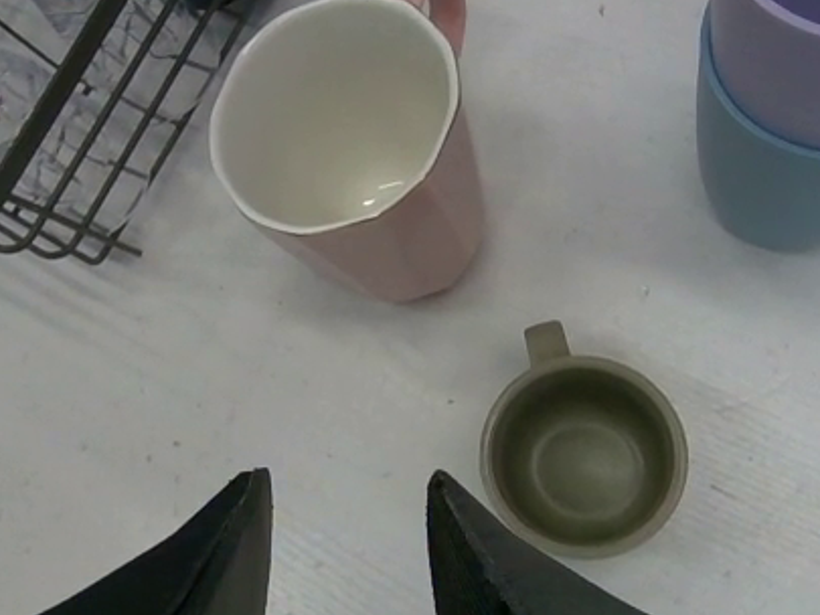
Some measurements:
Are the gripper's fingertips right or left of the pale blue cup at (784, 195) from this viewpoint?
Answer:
Left.
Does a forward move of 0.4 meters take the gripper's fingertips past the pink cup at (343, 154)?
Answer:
Yes.
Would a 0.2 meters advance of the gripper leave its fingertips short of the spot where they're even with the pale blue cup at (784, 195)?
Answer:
No.
